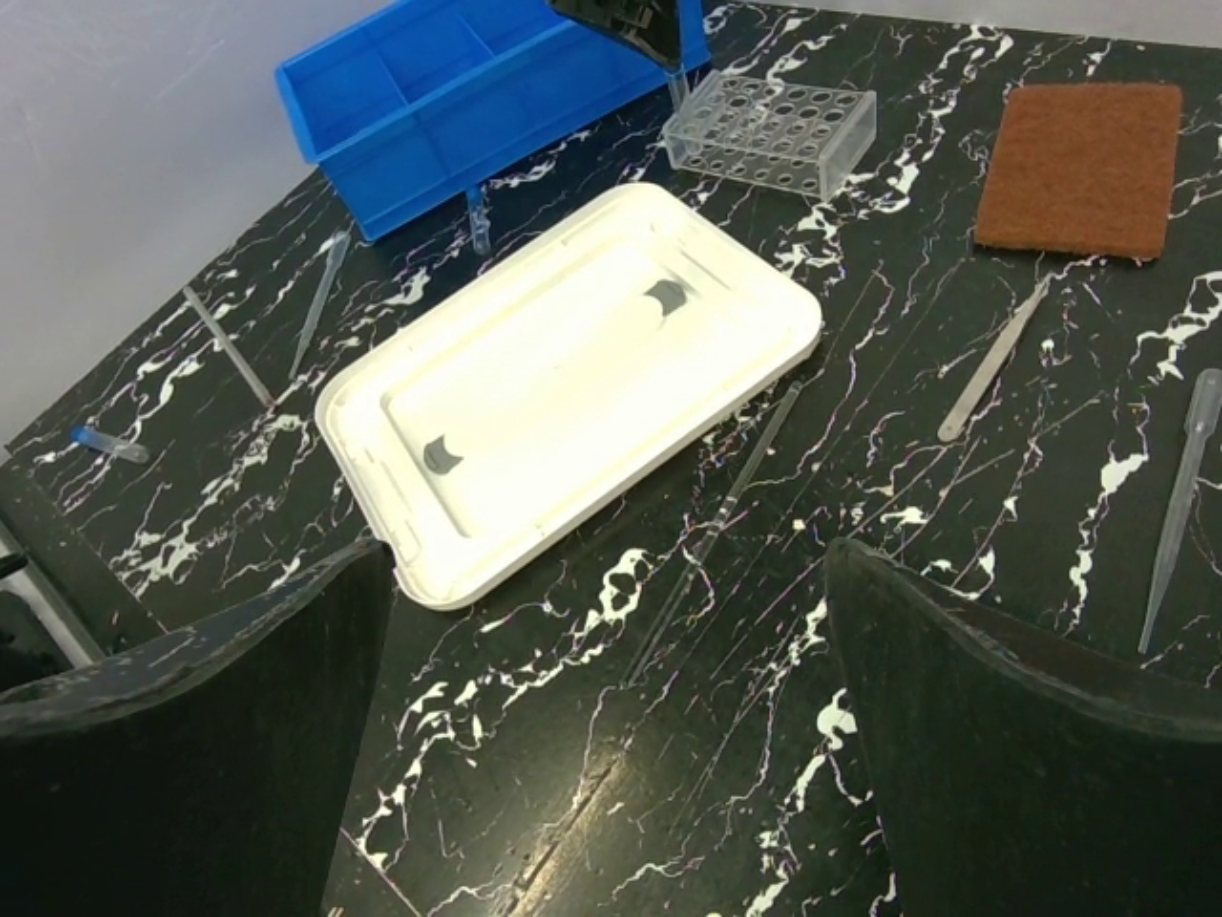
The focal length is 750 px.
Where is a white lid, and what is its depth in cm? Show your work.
Pixel: (524, 402)
Endpoints: (367, 516), (740, 246)
Size in pixels = sqrt((740 - 367)**2 + (516 - 246)**2) = 460 px
True size ~ 29.3 cm
Distance = focal length * true size / size in pixels = 750 * 29.3 / 460 = 47.8 cm
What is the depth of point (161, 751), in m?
0.073
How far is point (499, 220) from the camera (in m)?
0.602
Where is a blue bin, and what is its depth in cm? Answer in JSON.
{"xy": [434, 94], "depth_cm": 56.2}
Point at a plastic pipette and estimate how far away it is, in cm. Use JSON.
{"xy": [1194, 449], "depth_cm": 35.7}
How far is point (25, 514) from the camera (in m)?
0.575
